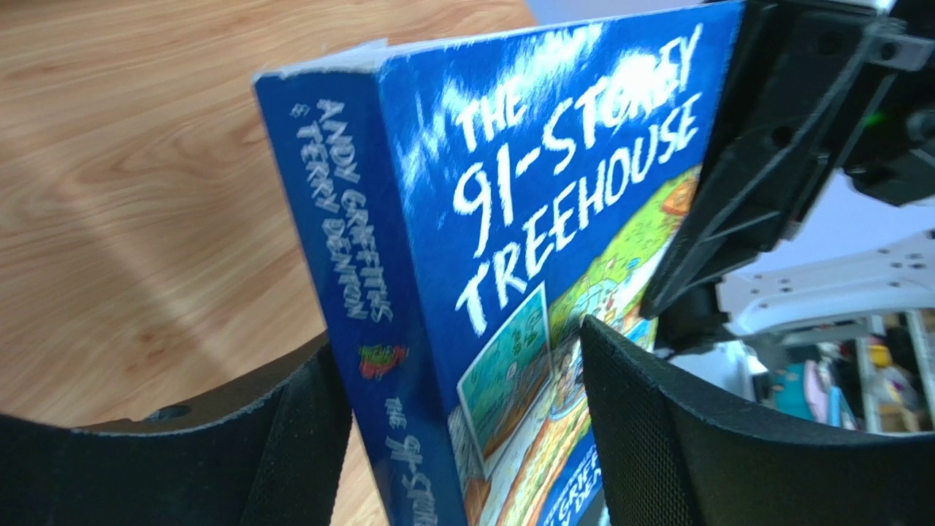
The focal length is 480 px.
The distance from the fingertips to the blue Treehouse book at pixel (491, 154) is 7.3 cm.
